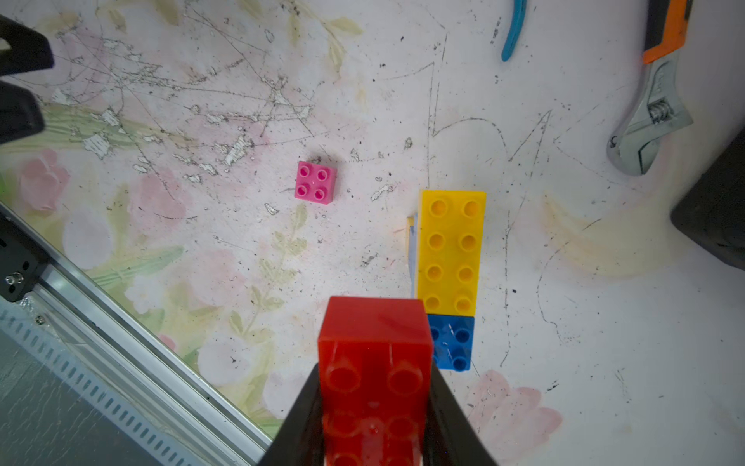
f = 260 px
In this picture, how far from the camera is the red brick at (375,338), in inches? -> 2.8 inches
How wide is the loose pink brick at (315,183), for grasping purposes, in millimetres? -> 35 millimetres
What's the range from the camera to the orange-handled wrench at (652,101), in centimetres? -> 20.9 centimetres
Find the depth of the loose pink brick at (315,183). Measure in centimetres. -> 23.4 centimetres
